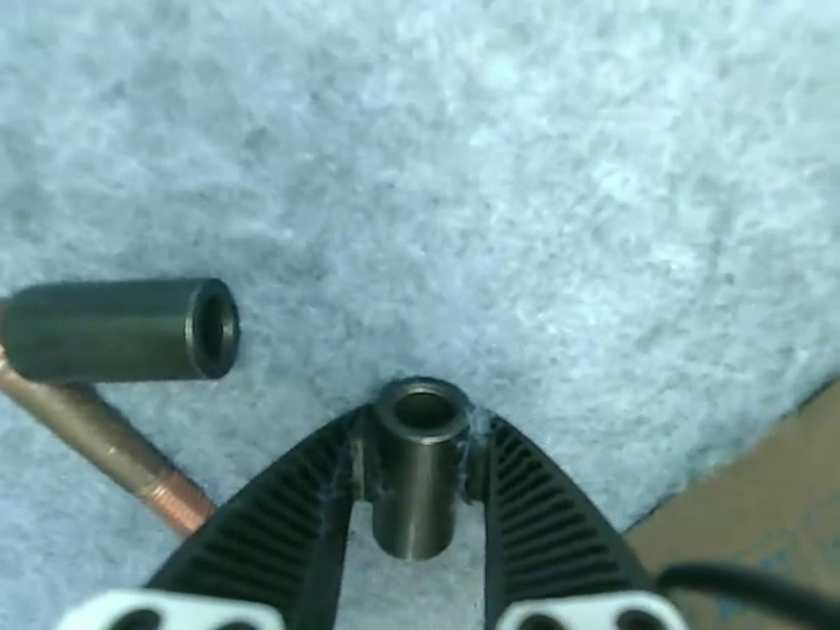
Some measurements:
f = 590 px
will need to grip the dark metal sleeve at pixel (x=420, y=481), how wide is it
15 millimetres wide.
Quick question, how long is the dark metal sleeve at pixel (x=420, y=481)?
Somewhere around 37 millimetres.
